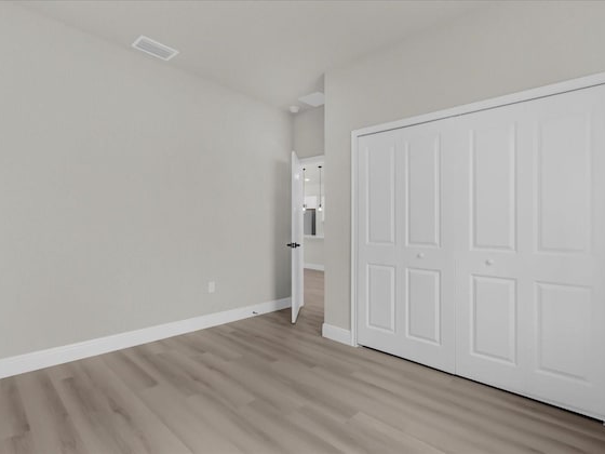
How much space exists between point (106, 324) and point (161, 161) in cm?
173

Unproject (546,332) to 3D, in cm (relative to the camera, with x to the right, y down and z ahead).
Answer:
(167, 72, 215)

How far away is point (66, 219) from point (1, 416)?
1530mm

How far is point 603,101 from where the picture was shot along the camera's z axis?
1940mm

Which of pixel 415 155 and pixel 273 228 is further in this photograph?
pixel 273 228

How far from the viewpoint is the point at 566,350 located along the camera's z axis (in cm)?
207

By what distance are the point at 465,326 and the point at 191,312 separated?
291 cm

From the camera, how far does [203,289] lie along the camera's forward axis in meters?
3.95

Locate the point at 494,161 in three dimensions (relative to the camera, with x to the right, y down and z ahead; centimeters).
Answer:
(145, -49, 238)

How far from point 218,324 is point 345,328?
5.30ft

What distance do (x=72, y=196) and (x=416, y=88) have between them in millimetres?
3240

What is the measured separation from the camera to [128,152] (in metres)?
3.35

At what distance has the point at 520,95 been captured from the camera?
2.26 m

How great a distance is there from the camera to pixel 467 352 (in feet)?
8.23

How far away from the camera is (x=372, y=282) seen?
10.4ft

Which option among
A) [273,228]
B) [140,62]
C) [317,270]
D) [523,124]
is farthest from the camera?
[317,270]

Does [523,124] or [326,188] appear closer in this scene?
[523,124]

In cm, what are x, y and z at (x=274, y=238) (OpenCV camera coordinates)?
(-40, 17, 481)

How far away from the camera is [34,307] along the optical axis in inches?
111

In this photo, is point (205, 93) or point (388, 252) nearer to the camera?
point (388, 252)

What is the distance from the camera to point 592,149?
6.46 feet

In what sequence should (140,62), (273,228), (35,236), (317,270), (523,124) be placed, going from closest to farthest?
(523,124) < (35,236) < (140,62) < (273,228) < (317,270)

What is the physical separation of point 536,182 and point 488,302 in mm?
934
